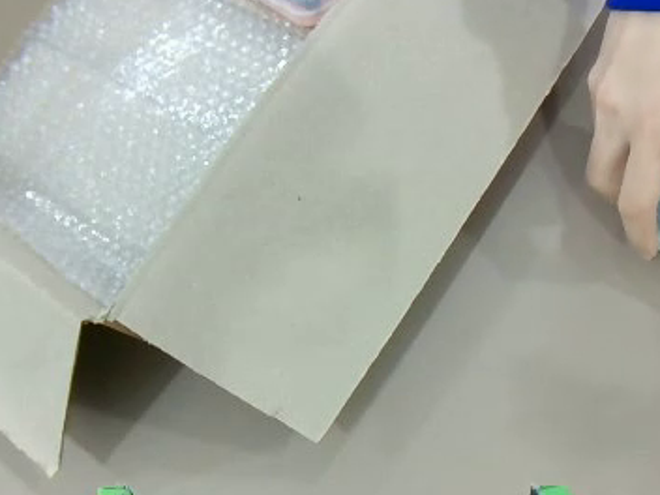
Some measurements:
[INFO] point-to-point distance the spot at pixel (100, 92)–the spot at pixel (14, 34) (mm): 95
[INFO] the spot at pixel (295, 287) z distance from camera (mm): 346
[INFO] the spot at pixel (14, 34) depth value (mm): 466
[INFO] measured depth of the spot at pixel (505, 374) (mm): 380
